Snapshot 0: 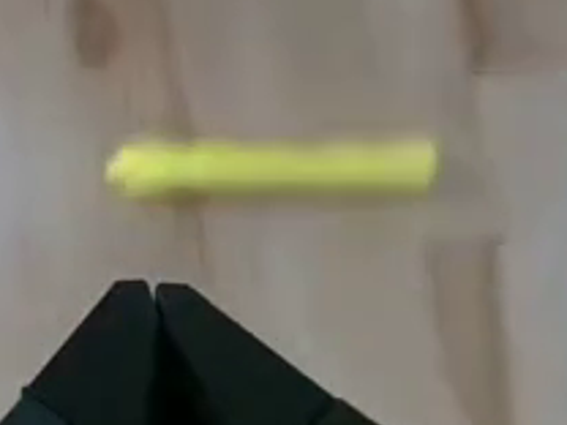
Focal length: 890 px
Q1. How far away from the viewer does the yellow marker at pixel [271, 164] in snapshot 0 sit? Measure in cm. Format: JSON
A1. {"value_cm": 33.0}

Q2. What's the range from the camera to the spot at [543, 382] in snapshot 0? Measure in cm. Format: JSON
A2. {"value_cm": 35.6}

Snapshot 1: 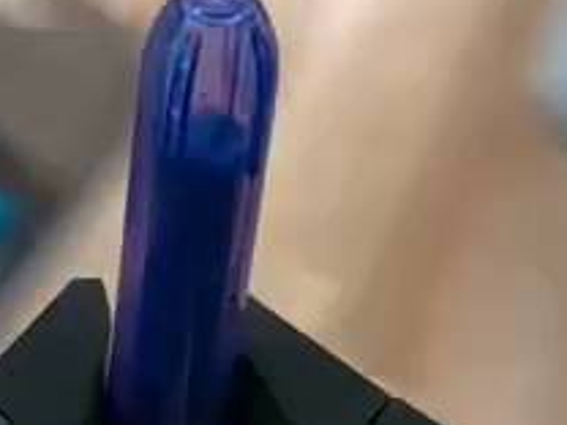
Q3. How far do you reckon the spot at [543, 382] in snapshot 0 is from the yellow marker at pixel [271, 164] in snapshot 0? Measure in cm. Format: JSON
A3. {"value_cm": 13.0}

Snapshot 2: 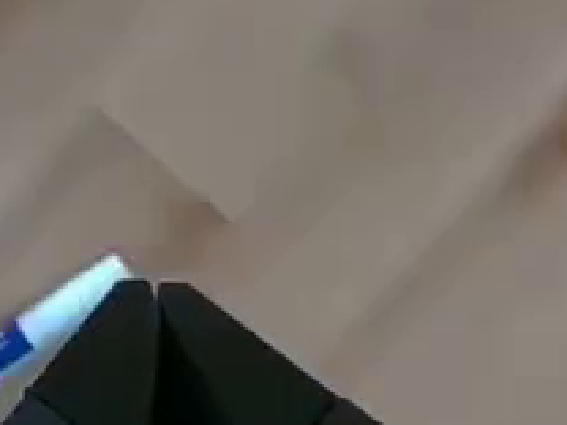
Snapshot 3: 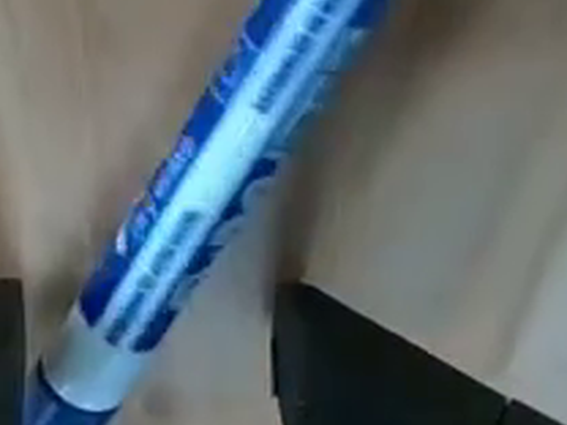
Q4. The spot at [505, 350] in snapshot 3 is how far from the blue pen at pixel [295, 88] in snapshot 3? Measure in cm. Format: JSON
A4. {"value_cm": 5.6}

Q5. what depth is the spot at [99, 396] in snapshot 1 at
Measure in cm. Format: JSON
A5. {"value_cm": 7.8}

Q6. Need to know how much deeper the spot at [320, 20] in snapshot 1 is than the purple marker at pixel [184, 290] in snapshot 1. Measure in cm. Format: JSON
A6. {"value_cm": 28.8}

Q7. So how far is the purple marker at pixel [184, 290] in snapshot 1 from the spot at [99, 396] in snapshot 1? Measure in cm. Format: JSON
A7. {"value_cm": 1.4}

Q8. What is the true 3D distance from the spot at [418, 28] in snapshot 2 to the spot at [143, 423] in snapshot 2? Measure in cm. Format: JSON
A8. {"value_cm": 17.3}

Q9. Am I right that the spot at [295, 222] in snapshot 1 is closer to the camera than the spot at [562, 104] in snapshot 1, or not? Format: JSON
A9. {"value": true}

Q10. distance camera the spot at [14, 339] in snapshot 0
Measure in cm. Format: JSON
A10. {"value_cm": 29.7}

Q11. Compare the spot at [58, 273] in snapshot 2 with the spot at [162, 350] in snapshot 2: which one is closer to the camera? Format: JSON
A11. {"value": "spot at [162, 350] in snapshot 2"}

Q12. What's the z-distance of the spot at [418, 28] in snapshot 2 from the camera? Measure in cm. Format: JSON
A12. {"value_cm": 22.6}

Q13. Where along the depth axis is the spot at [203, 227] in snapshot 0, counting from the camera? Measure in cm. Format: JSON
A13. {"value_cm": 33.1}

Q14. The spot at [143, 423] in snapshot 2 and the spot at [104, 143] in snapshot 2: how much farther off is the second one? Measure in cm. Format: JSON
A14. {"value_cm": 14.3}

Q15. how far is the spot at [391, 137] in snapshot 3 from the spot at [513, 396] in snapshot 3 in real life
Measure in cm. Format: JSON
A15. {"value_cm": 4.8}

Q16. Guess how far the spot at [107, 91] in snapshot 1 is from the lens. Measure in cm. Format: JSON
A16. {"value_cm": 30.3}

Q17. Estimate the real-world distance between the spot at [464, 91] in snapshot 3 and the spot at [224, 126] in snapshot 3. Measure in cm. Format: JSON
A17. {"value_cm": 2.8}

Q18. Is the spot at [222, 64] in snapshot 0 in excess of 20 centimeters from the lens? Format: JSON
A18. {"value": true}

